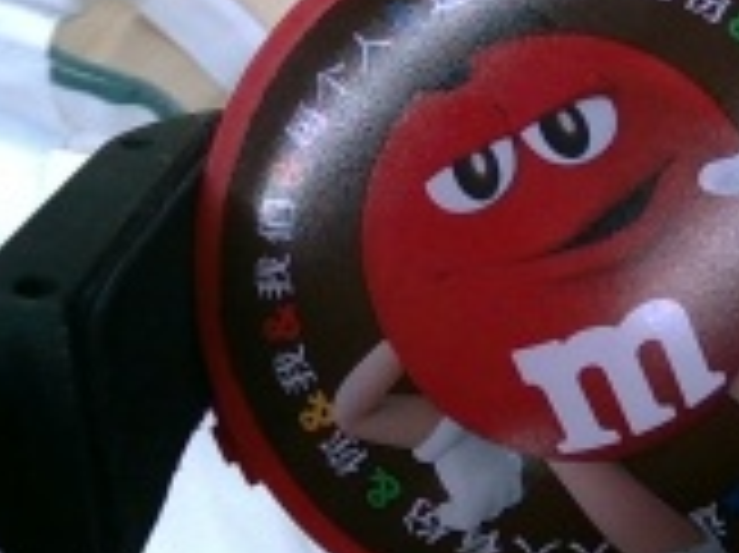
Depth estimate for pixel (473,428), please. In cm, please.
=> 7.5 cm
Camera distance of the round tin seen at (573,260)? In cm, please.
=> 7.2 cm
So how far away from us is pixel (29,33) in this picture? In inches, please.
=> 9.2 in
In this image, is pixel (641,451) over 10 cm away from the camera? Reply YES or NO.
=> NO
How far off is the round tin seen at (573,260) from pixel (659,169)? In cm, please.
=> 0.9 cm
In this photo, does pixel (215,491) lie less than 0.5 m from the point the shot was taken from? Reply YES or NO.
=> YES
